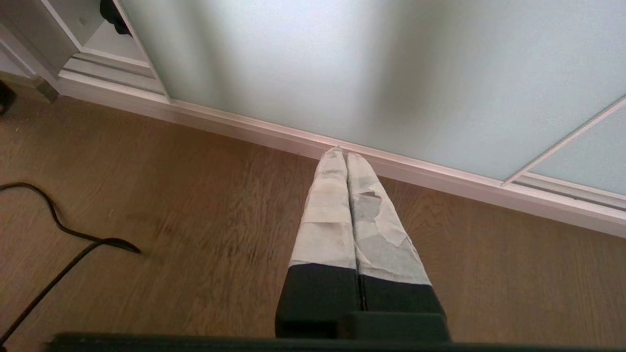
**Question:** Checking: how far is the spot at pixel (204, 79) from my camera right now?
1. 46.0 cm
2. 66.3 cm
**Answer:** 2

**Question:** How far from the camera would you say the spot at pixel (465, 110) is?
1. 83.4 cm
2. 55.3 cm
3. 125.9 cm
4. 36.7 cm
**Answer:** 2

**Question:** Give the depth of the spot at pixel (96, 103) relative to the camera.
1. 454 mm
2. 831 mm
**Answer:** 2

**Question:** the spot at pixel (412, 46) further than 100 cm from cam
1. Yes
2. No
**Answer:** 2

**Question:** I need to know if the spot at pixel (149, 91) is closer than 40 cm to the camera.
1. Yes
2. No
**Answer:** 2

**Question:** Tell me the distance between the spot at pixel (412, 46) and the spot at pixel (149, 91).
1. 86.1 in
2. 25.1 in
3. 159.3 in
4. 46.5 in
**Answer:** 2

